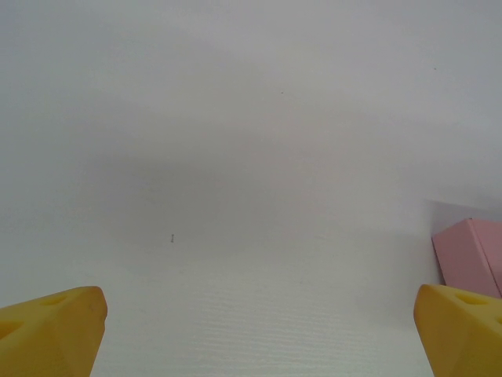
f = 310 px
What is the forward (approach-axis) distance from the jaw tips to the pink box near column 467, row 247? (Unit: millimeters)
Approximately 122 mm.
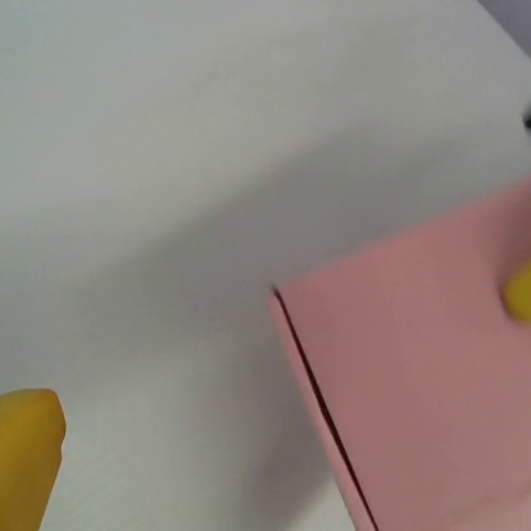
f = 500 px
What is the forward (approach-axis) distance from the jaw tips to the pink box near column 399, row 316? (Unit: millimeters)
Approximately 75 mm.
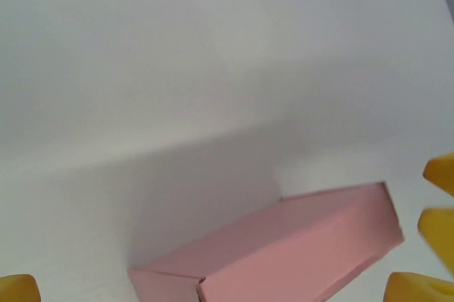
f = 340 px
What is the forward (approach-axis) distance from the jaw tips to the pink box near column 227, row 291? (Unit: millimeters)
Approximately 44 mm.
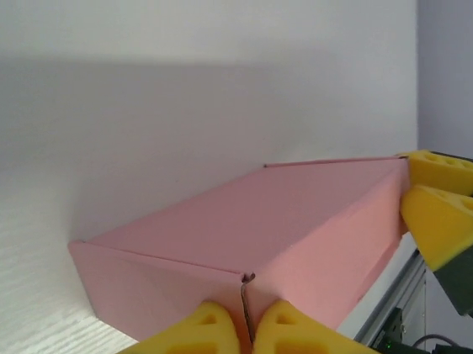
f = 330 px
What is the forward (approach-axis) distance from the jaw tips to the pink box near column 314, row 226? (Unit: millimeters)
Approximately 23 mm.
